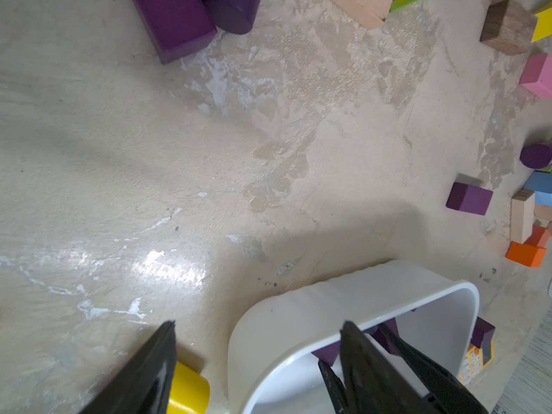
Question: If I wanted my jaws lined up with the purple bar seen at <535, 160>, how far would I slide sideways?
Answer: I'd say 35.6 centimeters to the right.

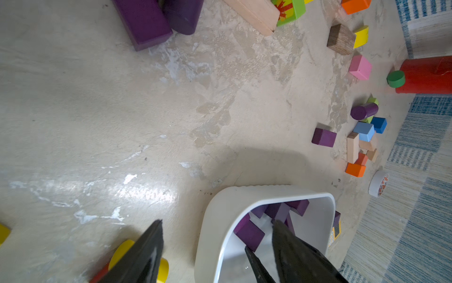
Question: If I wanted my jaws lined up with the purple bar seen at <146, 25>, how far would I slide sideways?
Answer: I'd say 5.4 centimeters to the left.

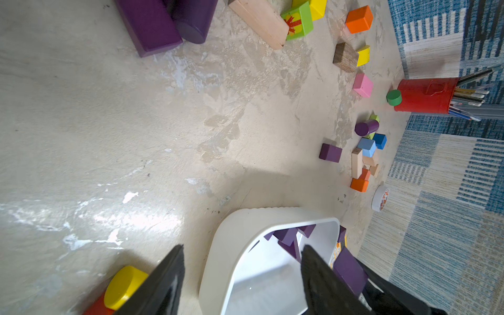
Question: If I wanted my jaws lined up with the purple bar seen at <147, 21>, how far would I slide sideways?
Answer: I'd say 6.6 centimeters to the left.

